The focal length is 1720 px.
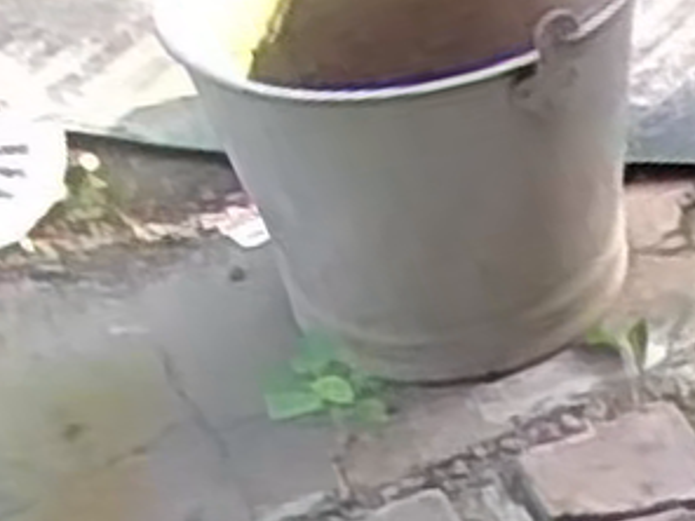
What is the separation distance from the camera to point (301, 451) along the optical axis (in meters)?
1.04

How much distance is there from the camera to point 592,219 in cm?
105.7

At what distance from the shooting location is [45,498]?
107.7 cm

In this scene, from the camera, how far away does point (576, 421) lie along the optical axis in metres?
1.03

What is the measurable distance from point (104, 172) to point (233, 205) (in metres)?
0.11

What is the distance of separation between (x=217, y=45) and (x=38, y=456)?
31.2cm

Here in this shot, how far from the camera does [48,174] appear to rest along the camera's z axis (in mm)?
1315

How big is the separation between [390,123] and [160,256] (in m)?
0.35

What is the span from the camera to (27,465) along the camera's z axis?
1100 mm

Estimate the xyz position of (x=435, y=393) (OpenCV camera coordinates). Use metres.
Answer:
(0.056, 0.084, 1.089)

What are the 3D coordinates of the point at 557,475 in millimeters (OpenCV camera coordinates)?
(120, 123, 974)

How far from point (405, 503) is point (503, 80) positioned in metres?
0.24

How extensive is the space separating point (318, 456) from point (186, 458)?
8.8 cm

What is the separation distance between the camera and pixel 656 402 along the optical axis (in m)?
1.03

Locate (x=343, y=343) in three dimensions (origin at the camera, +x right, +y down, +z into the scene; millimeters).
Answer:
(-2, 53, 1094)

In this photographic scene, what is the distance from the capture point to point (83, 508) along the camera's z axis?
1.06 metres

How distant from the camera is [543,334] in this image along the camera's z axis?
1.09m

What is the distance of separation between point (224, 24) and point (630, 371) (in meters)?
0.38
